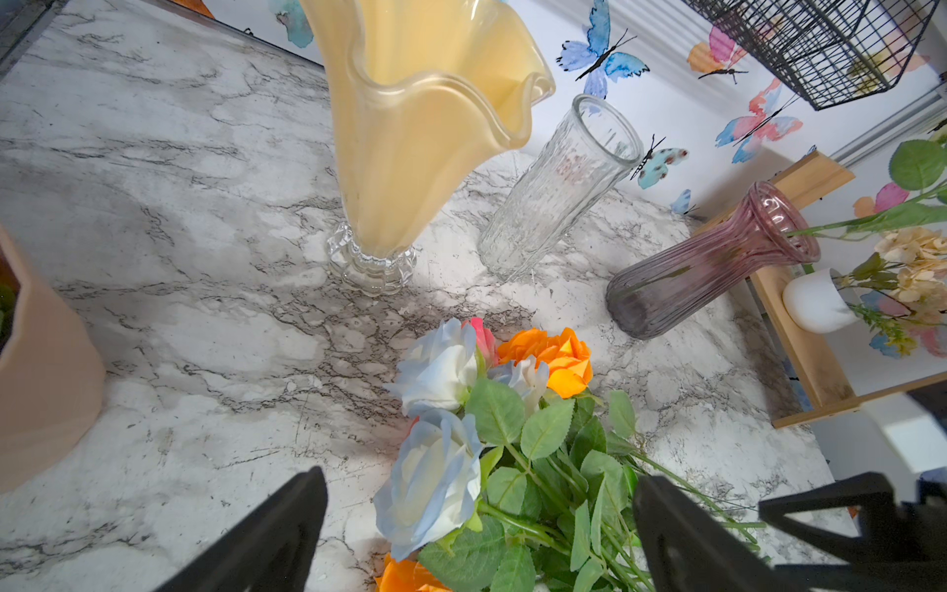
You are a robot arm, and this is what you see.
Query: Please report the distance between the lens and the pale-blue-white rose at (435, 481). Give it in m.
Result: 0.179 metres
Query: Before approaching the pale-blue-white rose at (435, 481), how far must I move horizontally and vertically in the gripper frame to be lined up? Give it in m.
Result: 0.023 metres to the left, 0.074 metres down
